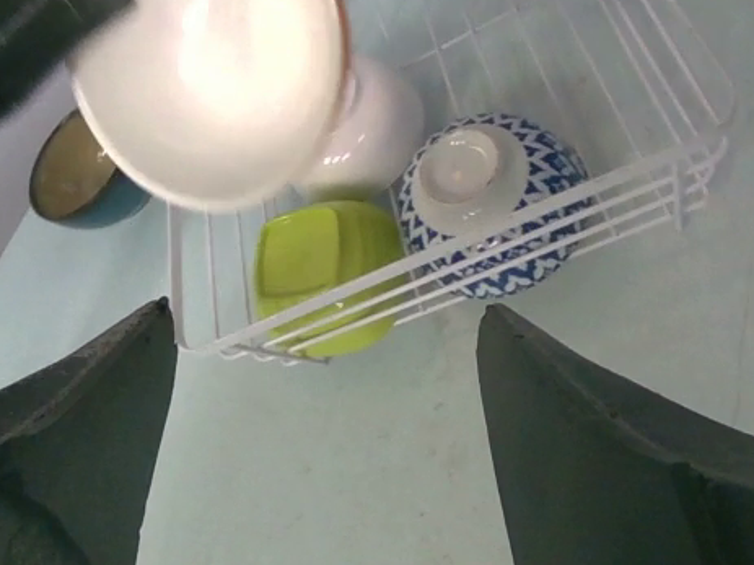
How much farther forward along the gripper's axis is the blue-and-white patterned bowl at x=525, y=272 than the fingertips? Roughly is fine.
The gripper's remaining advance to be level with the blue-and-white patterned bowl at x=525, y=272 is 0.15 metres.
Which of the rack at x=515, y=8 and the lime green bowl at x=328, y=243 is closer to the fingertips of the robot arm?
Of the rack at x=515, y=8 and the lime green bowl at x=328, y=243, the one closer to the gripper's fingertips is the lime green bowl.
Lateral offset, tool tip to the white bowl at x=207, y=77? Roughly is fine.
I need to move sideways to line up with the white bowl at x=207, y=77, and the move is 0.05 metres left.
Do we move right or left to line up with the blue-and-white patterned bowl at x=525, y=272?
The lateral correction needed for the blue-and-white patterned bowl at x=525, y=272 is to the right.
if the hand moves 0.08 metres straight ahead, does it still fall short of the white bowl at x=207, y=77
yes
